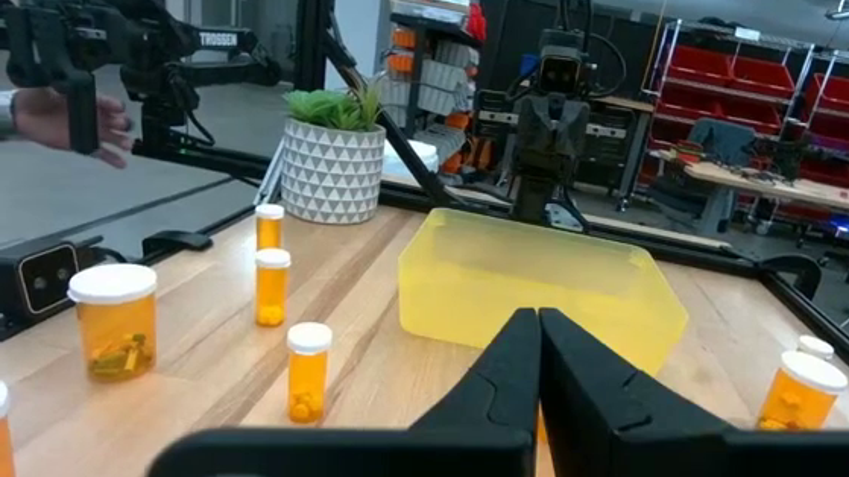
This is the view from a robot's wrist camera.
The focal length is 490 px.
A vertical line starts at the photo's centre and slides sideways. To reach a side edge without ever crossing the white cap located at <108, 284>, which way should it slide, left or right? right
If the bottle located at <274, 260> slid a bit leftward in the camera's view, would the room between it and the gripper become smaller or larger? larger
Would the white cap located at <108, 284> be left of centre in a horizontally flipped copy of this image? no
